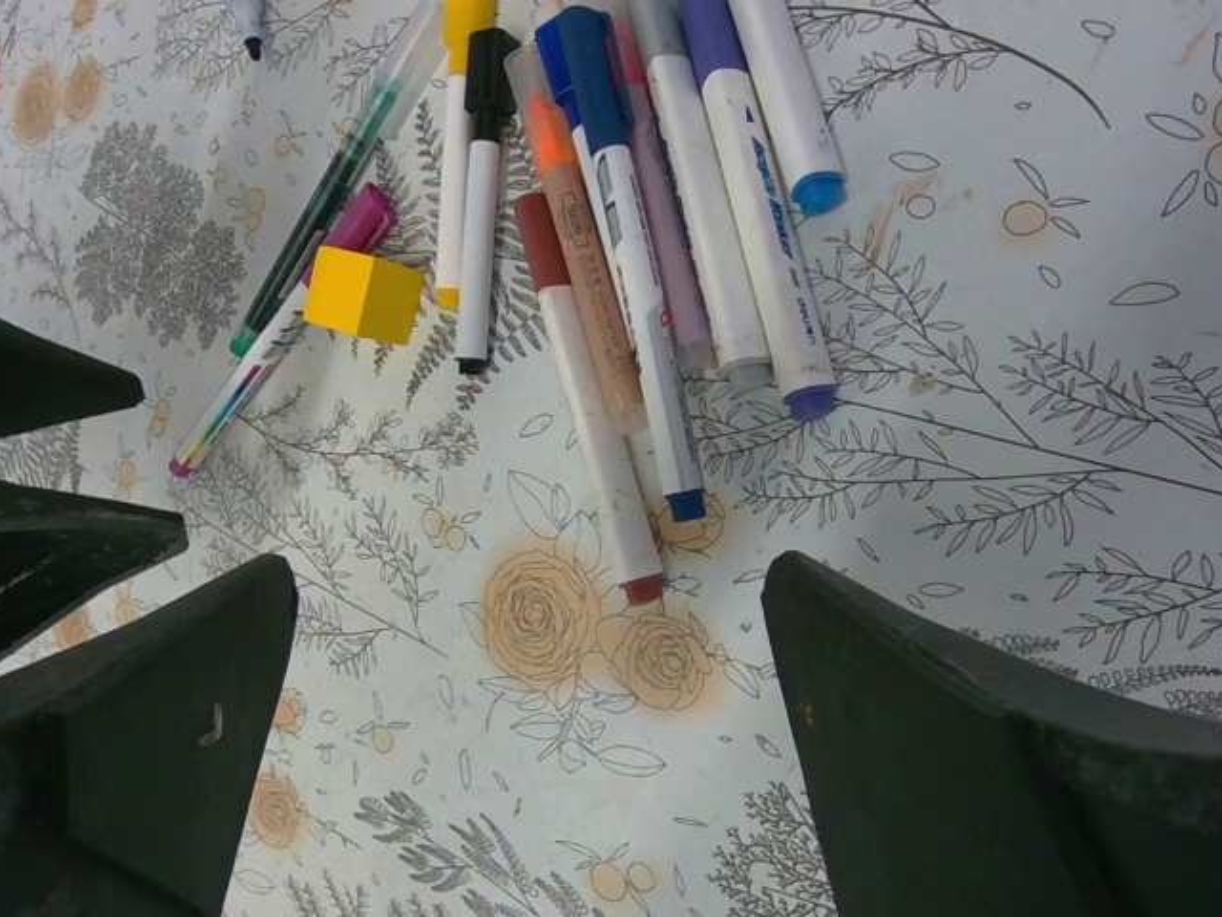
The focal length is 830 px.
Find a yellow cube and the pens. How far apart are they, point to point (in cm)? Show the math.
Yellow cube: pixel (361, 295), depth ~ 25.6 cm
Pens: pixel (634, 251), depth ~ 21.4 cm
Gap across the image ~ 7.9 cm
Depth gap = 25.6 - 21.4 = 4.2 cm
Straight-line distance = sqrt(gap across the image**2 + depth gap**2) = sqrt(7.9**2 + 4.2**2) = 8.9 cm
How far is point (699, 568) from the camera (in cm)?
22.4
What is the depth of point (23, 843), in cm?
7.1
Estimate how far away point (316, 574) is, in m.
0.298
